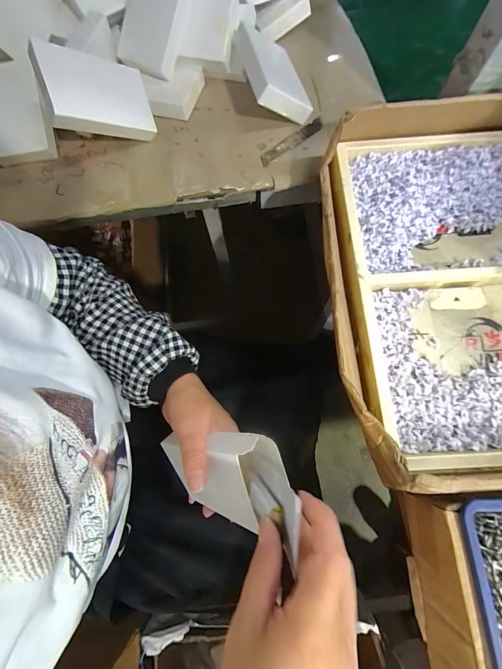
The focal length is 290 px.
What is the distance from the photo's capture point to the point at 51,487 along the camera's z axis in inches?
7.12

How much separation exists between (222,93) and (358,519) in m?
1.096

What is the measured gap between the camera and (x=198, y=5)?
363 millimetres

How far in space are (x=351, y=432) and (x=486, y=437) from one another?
76.9 cm

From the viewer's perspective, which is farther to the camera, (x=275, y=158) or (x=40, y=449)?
(x=275, y=158)

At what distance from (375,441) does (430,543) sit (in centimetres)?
7.7

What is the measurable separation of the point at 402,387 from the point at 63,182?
0.445 meters

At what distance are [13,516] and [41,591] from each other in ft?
0.157

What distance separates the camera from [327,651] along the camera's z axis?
137mm

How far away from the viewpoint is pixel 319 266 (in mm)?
1129

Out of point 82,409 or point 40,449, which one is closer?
point 40,449

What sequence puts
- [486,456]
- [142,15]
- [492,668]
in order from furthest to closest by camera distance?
[142,15] → [486,456] → [492,668]

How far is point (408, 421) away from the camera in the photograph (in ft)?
0.804

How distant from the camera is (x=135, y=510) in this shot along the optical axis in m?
0.320

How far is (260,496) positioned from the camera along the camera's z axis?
8.48 inches

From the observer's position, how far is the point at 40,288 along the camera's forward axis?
0.262m

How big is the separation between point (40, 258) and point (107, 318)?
0.079 meters

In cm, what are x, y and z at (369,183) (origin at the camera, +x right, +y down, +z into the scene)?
(12.4, -15.8, 30.4)

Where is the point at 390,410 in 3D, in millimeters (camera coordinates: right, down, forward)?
(120, 65, 249)

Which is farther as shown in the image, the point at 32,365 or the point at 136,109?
the point at 136,109

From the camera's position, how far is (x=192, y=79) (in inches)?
14.77

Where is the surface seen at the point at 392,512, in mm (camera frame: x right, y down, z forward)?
(422, 531, 863)

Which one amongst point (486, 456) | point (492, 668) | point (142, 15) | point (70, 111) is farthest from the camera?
point (142, 15)
